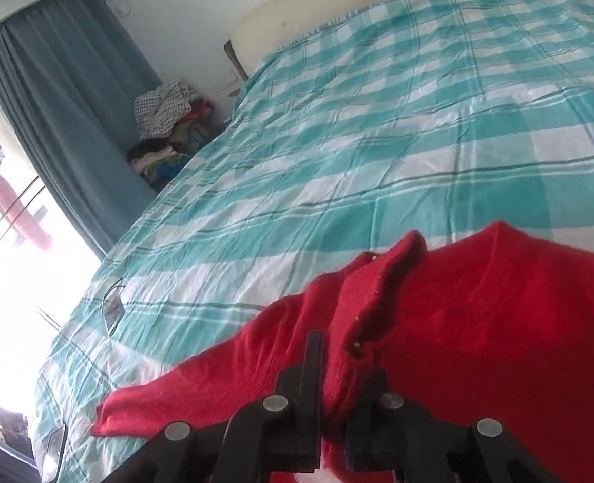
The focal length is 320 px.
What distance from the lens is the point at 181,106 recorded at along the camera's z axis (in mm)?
1948

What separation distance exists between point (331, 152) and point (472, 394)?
19.11 inches

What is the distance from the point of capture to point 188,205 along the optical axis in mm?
836

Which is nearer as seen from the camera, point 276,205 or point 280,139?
point 276,205

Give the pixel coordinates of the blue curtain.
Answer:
[65,111]

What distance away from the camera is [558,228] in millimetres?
190

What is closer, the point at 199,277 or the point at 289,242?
the point at 289,242

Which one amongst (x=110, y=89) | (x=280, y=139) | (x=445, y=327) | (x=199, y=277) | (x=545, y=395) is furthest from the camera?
(x=110, y=89)

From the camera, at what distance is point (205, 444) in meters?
0.067

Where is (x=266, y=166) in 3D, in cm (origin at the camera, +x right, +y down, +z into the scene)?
(-7.3, -17.3, 71.5)

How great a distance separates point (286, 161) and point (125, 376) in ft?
1.723

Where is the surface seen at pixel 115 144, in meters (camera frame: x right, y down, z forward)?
(-1.267, -0.680, 1.856)

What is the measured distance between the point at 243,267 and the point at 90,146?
5.948ft

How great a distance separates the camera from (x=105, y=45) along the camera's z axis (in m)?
1.746

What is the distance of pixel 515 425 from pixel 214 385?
0.276 m

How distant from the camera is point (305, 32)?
4.095 ft

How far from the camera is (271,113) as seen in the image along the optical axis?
1.149 metres

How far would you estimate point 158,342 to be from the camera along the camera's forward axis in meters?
0.429
